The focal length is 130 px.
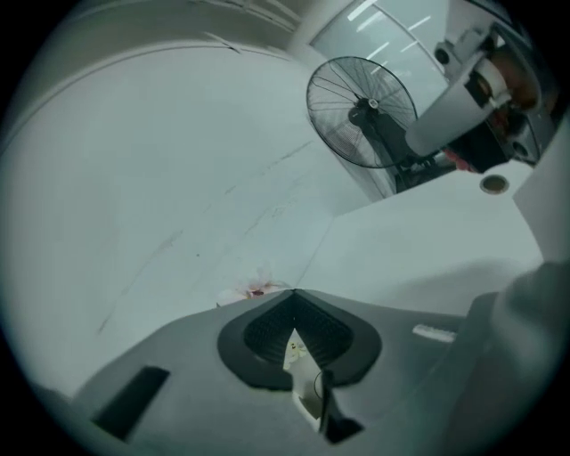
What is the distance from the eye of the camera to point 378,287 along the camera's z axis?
0.208 m

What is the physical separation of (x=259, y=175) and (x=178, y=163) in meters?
0.230

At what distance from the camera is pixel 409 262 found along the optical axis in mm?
192

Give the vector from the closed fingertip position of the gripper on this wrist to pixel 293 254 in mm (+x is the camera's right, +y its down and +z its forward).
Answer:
(9, 29, 283)

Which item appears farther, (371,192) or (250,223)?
(371,192)

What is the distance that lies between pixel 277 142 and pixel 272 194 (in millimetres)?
238

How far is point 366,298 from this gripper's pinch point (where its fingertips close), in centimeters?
18.5

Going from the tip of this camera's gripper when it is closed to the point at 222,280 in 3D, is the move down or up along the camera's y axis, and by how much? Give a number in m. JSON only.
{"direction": "down", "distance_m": 0.068}

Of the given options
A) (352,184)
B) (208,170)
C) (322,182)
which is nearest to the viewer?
(208,170)

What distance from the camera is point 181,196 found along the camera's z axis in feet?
0.864

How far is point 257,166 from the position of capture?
0.400 meters

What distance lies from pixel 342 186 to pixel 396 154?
56.4cm

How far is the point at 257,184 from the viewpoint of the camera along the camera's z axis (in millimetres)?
385

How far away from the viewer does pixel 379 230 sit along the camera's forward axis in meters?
0.306

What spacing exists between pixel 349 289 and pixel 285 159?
0.464 meters

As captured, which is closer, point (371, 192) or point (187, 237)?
point (187, 237)

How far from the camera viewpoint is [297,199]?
45.6 centimetres

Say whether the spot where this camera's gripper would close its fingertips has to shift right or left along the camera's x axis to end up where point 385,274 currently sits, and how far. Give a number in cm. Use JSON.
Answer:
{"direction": "right", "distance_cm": 17.6}

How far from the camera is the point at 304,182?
1.632 feet

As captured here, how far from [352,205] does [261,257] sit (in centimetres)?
54.5

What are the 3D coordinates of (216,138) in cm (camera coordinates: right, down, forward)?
(-21.8, -27.1, 34.2)

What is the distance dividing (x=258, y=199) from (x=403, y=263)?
14.69 inches

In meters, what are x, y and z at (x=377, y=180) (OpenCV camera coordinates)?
(0.802, -0.417, 1.047)

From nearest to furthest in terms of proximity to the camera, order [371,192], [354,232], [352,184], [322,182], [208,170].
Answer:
[208,170]
[354,232]
[322,182]
[352,184]
[371,192]

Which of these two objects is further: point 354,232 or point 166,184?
point 354,232

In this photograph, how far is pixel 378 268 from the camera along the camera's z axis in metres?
0.236

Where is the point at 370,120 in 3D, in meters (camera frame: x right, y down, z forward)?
(0.522, -0.667, 0.635)
